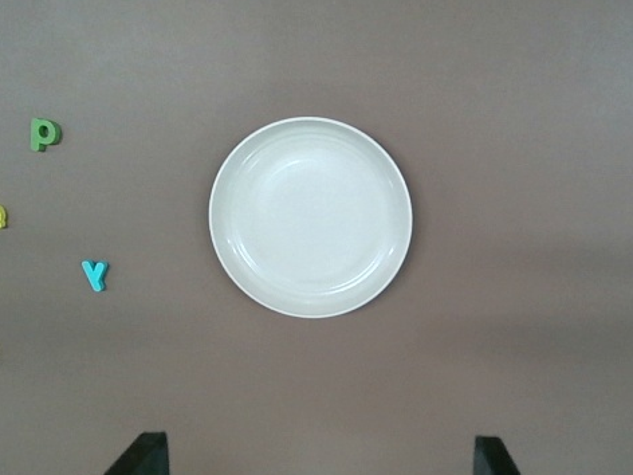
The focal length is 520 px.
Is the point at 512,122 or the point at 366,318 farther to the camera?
the point at 366,318

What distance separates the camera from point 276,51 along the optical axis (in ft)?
1.656

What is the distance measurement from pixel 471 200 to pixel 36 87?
1.456ft

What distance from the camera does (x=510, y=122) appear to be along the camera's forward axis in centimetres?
49.3

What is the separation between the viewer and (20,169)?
1.828 feet

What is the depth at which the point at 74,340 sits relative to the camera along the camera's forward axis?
0.592 m

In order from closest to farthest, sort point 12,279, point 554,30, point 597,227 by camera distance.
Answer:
point 554,30 < point 597,227 < point 12,279

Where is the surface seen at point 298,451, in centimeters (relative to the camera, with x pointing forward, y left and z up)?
(59.1, 2.0, -24.7)

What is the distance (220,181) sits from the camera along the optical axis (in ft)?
1.681

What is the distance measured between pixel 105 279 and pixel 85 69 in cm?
21.3

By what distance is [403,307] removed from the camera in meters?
0.542

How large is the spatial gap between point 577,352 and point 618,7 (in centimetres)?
34.3

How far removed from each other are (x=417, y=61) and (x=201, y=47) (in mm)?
206

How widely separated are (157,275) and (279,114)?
214mm

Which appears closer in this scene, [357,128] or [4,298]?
[357,128]

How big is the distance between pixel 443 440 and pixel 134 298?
37.5 centimetres

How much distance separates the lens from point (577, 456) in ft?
1.815

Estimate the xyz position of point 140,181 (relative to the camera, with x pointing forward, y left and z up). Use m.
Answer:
(0.546, 0.178, 0.056)

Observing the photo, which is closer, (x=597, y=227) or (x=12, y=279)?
(x=597, y=227)

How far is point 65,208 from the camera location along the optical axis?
1.839 ft

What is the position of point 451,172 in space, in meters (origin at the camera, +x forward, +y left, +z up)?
(0.509, -0.134, 0.064)

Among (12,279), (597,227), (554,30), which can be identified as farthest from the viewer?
(12,279)

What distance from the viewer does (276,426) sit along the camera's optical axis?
0.586 meters
